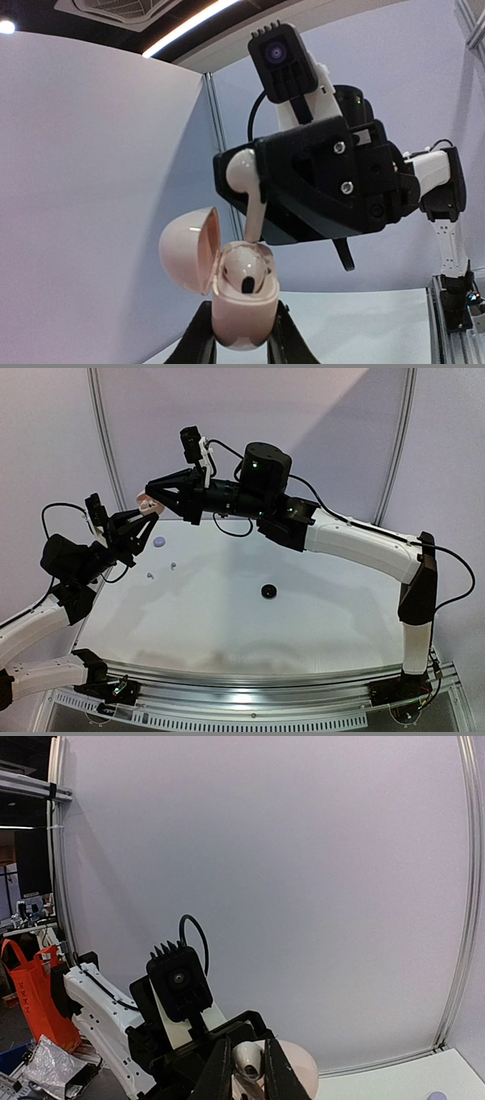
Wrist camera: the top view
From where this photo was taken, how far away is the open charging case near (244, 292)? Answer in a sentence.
The depth is 0.067 m.
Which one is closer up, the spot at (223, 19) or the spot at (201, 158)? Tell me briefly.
The spot at (201, 158), by the look of it.
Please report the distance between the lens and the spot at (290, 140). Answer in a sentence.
It's about 0.094 m away.
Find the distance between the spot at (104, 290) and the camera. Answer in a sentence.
That's 0.554 m.
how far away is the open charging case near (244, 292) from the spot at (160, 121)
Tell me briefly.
0.832 m or so.
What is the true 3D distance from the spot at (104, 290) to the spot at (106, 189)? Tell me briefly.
About 0.267 m, straight-line.
